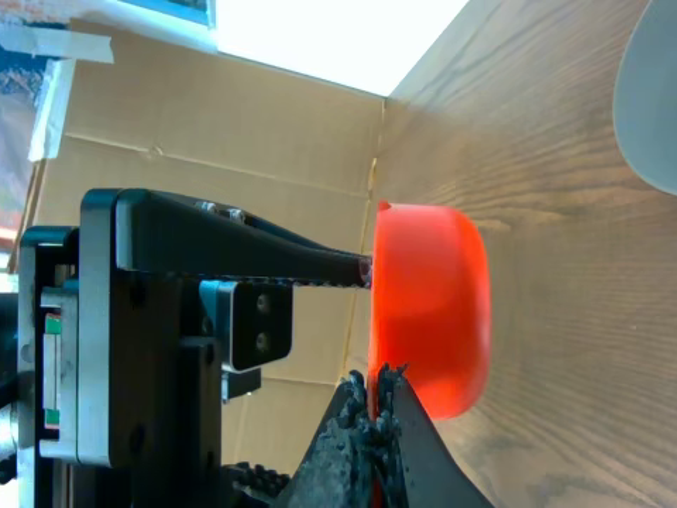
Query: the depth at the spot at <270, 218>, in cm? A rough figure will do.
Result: 90 cm
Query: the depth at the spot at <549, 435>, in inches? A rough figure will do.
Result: 13 in
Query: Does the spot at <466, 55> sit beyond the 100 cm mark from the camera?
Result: No
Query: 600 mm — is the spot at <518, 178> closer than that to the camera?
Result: Yes
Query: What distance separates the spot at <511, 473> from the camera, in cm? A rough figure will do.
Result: 37 cm
